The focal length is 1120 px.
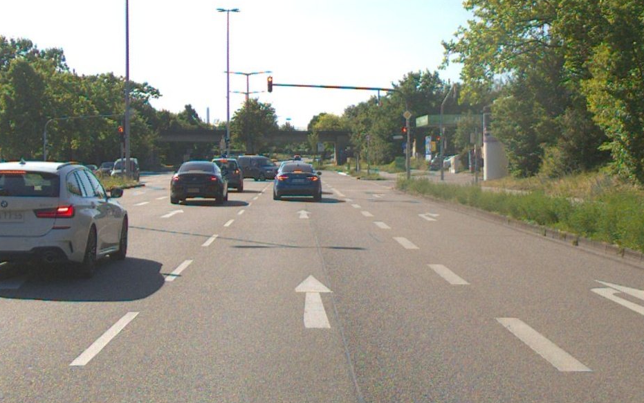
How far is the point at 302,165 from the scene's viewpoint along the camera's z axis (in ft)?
144

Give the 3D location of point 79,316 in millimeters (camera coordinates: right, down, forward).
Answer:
(-2339, 1059, 10842)

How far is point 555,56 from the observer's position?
167 feet

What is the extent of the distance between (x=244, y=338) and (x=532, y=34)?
44041 mm

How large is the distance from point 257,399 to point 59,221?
22.2ft

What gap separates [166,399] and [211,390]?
0.35 meters

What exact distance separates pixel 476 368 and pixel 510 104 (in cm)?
4534

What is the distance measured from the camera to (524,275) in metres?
15.5

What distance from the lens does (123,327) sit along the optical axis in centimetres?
1019

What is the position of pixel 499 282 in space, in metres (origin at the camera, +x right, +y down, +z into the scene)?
(2.29, 1.00, 14.46)

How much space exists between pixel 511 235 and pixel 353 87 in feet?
133

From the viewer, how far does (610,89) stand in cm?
3345

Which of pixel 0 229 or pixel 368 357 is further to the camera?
pixel 0 229

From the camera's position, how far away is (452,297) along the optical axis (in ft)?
42.1

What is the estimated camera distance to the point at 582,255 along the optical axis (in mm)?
19072

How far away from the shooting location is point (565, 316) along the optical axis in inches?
448

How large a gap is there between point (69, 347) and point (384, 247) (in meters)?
11.5

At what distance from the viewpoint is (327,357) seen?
880cm

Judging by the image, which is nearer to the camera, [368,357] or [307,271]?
[368,357]

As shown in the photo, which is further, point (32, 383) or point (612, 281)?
point (612, 281)

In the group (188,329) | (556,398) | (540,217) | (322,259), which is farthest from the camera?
(540,217)

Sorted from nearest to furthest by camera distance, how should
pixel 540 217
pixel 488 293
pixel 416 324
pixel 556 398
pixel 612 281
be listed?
pixel 556 398 → pixel 416 324 → pixel 488 293 → pixel 612 281 → pixel 540 217

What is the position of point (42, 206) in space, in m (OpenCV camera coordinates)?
(-3.32, 0.06, 13.30)
